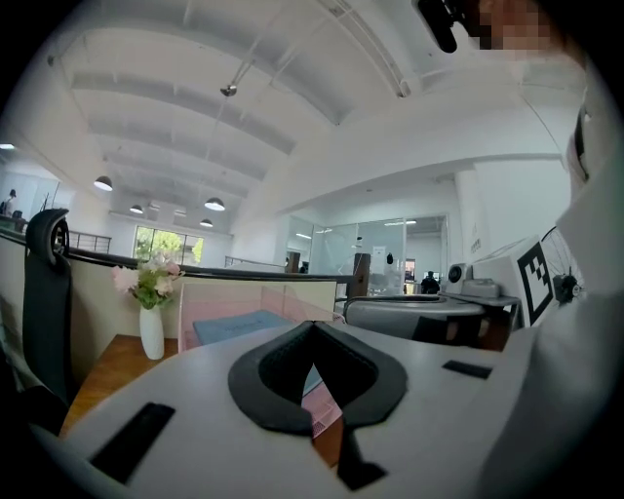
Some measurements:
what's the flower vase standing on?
The vase is standing on a brown wooden surface.
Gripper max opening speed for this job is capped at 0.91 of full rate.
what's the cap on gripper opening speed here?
0.91 of full rate
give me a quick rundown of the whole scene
It's a wide fisheye view of a bright, open office with a white vaulted ceiling and hanging lamps. A pale gripper with dark jaws fills the foreground, with flowers, a pink mesh-like container and some blue fabric just beyond it. Glass-walled rooms and a window with greenery are in the background.
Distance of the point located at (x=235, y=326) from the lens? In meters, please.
It's about 0.22 m away.
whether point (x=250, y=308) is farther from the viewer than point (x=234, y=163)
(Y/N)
N.
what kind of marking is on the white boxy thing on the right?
It has a black-and-white blocky square marker, like a fiducial tag.
